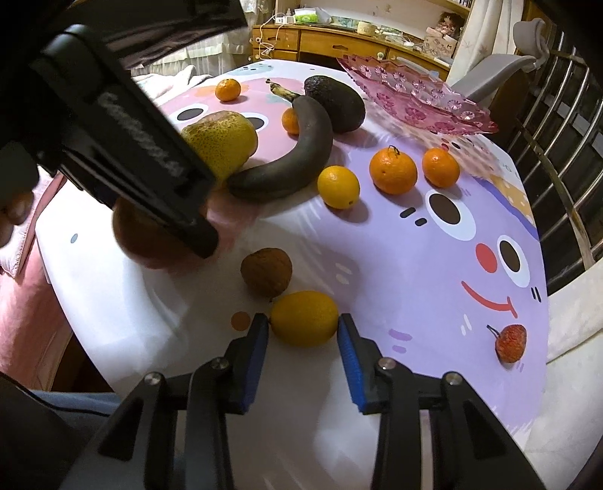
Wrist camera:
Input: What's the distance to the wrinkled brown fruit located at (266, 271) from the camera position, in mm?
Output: 127 mm
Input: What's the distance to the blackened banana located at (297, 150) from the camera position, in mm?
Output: 175 mm
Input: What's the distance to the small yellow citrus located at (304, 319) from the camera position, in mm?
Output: 110 mm
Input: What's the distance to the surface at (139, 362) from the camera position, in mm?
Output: 112 mm
